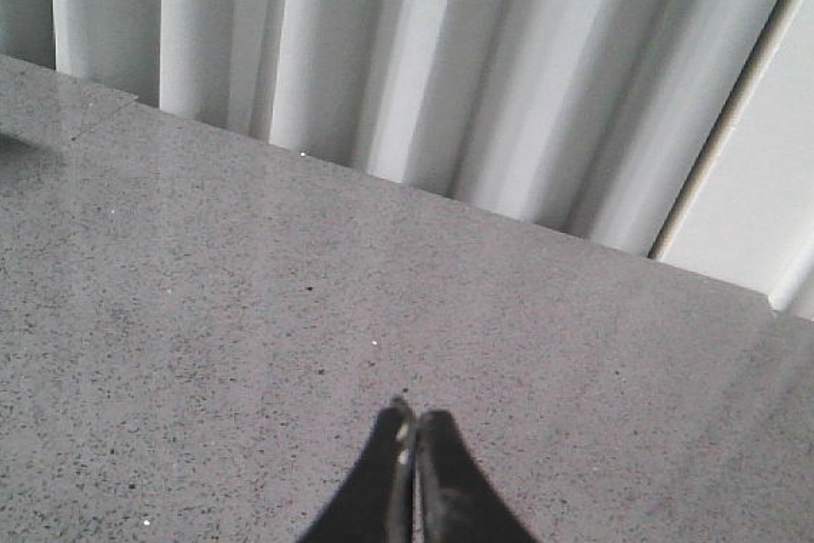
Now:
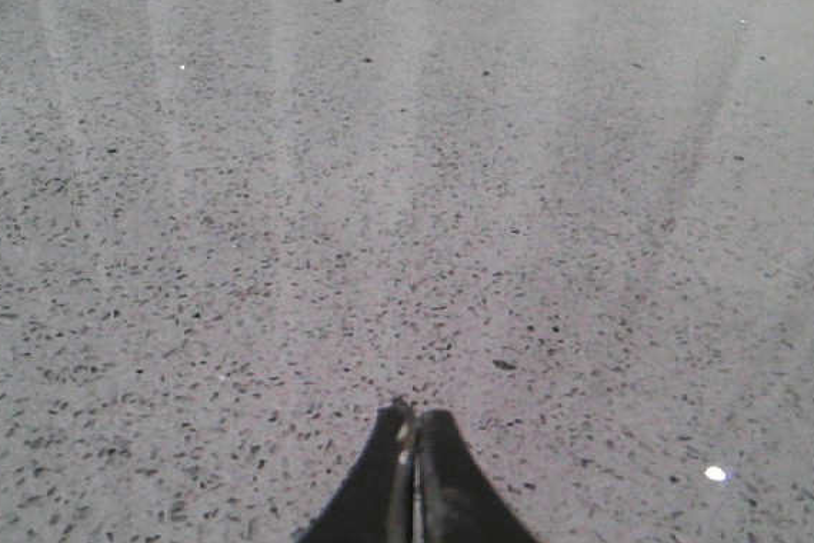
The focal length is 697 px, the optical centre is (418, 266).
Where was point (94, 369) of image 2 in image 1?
out of view
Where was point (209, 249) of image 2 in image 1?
out of view
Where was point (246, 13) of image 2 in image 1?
[238, 309]
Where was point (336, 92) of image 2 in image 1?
[294, 414]
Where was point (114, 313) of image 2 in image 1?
out of view
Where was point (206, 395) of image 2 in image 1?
out of view
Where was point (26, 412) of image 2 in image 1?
out of view
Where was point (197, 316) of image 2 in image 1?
out of view
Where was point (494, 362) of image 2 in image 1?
out of view
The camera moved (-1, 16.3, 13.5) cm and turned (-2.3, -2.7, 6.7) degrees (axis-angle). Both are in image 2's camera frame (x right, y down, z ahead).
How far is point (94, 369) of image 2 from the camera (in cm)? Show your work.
Same point in image 1: out of view, so can't triangulate
Depth by eye ≈ 17.5 cm
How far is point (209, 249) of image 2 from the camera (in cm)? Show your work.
Same point in image 1: out of view, so can't triangulate
Depth by eye ≈ 21.7 cm
